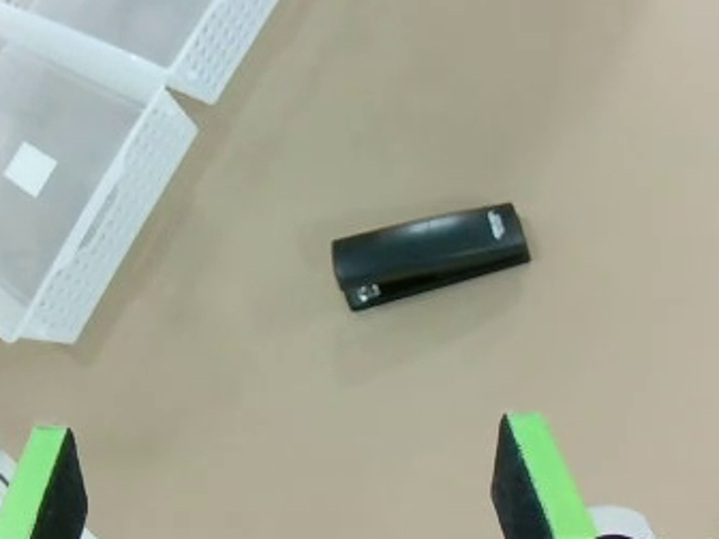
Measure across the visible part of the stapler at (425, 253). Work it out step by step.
Actual size: about 11.4 cm
Edges: (336, 279), (521, 226)
Size in pixels = sqrt((521 - 336)^2 + (279 - 226)^2) = 192 px
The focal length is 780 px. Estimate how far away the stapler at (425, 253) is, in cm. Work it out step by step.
Depth = focal length * actual size / size in pixels = 780 * 11.4 / 192 = 46.3 cm
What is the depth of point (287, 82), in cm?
57.5
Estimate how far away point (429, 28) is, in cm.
54.3
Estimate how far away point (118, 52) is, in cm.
54.7
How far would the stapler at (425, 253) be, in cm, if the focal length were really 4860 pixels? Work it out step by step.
Depth = focal length * actual size / size in pixels = 4860 * 11.4 / 192 = 288.6 cm
